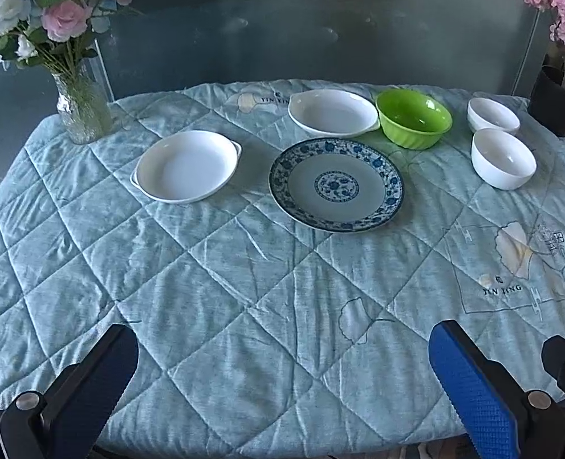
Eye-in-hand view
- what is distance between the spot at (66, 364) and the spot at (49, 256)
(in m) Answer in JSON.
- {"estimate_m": 0.162}
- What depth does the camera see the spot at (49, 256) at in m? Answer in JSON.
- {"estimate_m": 0.398}
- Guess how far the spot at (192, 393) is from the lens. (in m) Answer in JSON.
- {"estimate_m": 0.302}
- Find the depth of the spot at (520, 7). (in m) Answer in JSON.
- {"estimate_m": 0.556}
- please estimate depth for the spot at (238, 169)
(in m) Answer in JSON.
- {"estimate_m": 0.491}
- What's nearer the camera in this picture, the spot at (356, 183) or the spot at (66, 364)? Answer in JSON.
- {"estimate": "spot at (66, 364)"}
